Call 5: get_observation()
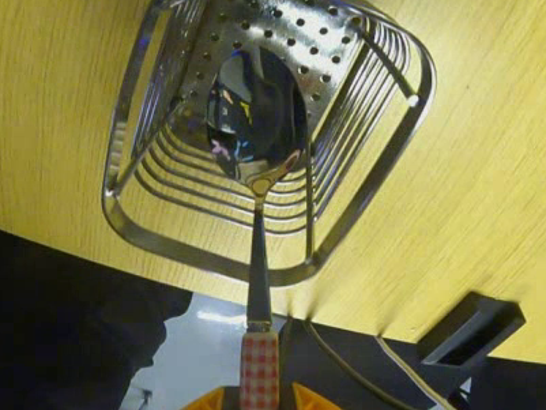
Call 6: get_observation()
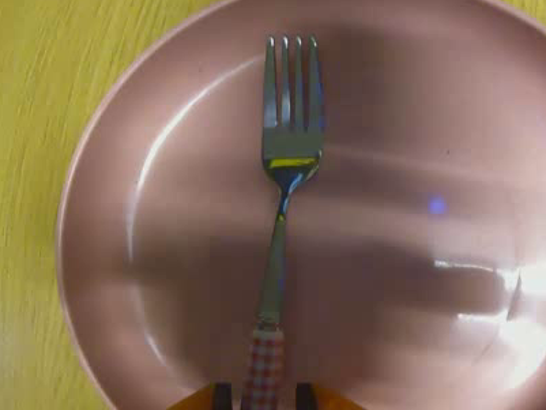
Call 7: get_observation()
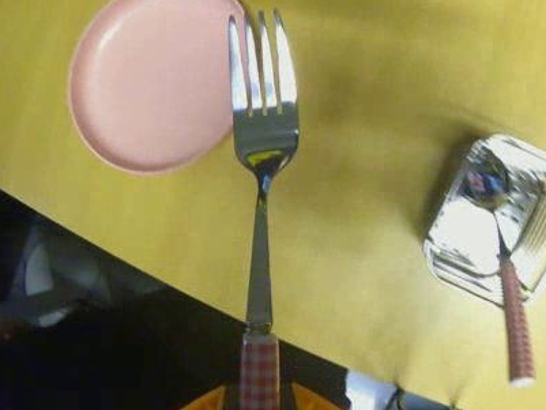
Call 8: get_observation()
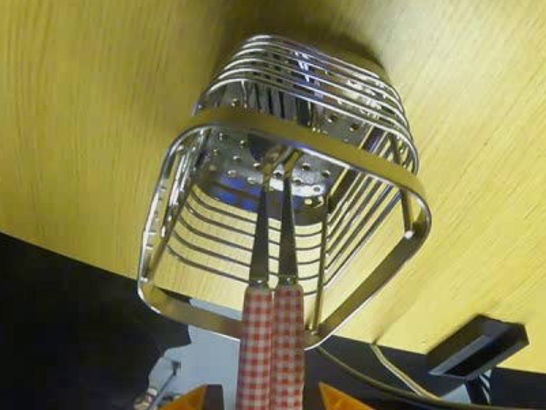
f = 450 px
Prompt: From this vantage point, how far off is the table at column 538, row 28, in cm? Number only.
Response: 15.8

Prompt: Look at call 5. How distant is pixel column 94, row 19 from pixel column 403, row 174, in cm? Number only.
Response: 18.7

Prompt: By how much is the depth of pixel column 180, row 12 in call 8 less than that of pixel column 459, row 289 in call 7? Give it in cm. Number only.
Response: 15.1

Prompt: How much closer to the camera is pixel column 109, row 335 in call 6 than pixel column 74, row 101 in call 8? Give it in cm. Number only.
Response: 6.3

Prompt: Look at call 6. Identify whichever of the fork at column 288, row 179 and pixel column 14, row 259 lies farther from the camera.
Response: pixel column 14, row 259

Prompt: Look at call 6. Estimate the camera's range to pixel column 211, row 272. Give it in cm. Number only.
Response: 16.4

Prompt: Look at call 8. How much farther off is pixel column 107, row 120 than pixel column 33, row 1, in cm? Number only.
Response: 5.0

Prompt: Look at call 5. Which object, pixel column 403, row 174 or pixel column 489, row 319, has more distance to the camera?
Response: pixel column 489, row 319

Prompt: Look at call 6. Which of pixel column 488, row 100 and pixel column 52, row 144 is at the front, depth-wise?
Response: pixel column 488, row 100

